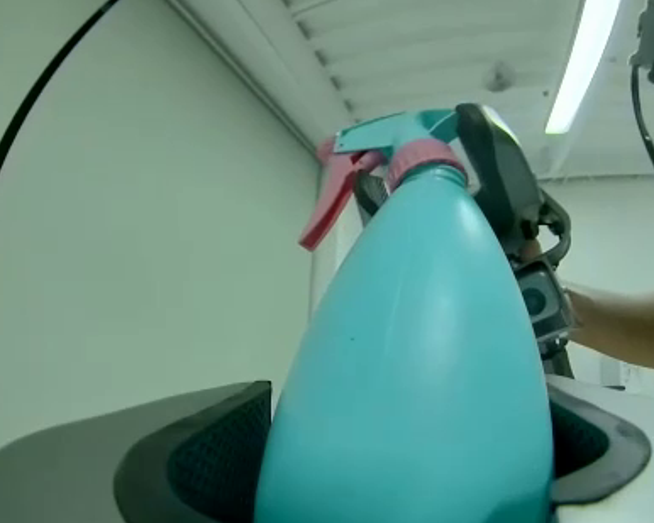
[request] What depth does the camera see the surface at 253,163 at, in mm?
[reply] 1501 millimeters
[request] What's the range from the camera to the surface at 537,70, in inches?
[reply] 46.2 inches
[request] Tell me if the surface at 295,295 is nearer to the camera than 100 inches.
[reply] Yes
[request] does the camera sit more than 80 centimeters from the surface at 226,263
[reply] Yes
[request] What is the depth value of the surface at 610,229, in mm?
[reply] 1540 millimeters
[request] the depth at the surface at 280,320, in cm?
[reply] 164.5 centimeters
